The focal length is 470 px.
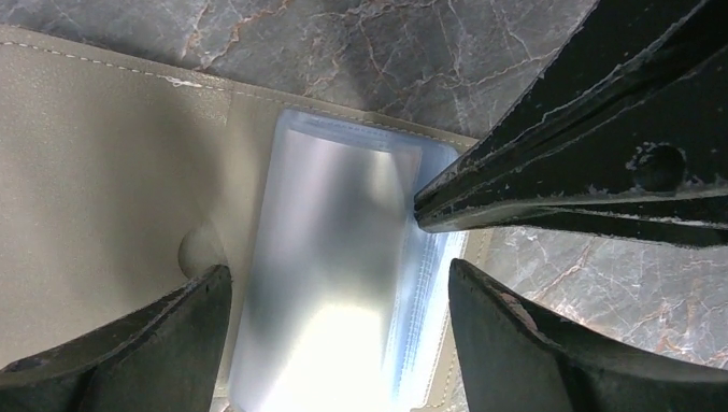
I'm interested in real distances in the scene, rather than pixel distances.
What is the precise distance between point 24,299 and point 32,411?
10.5 cm

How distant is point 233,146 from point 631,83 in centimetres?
10.5

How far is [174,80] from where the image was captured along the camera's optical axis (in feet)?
0.43

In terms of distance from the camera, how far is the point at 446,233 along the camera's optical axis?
0.16 m

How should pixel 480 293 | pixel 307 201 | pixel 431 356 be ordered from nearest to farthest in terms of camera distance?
pixel 480 293 → pixel 307 201 → pixel 431 356

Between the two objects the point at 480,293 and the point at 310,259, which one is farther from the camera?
the point at 310,259

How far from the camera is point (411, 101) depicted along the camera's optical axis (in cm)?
15.5

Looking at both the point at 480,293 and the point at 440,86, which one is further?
the point at 440,86

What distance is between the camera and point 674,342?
0.22 meters

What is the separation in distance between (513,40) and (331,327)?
4.45 inches

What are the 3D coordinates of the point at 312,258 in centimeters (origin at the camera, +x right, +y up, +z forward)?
(-1.6, -1.6, 14.0)

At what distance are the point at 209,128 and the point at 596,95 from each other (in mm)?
103

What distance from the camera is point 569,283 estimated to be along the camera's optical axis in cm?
19.4

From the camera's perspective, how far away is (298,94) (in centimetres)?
14.4

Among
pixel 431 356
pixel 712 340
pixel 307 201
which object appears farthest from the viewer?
pixel 712 340

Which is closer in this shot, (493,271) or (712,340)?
(493,271)

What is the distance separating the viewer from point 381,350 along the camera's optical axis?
153mm

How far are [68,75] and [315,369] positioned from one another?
0.11 m

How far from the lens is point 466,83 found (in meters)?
0.16

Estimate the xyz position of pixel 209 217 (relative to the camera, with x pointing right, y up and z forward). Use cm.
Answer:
(-4.9, -0.4, 14.5)

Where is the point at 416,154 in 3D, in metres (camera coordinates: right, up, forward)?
(0.016, 0.016, 0.146)

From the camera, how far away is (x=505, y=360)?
9.5 centimetres

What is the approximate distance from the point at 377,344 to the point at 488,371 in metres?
0.05
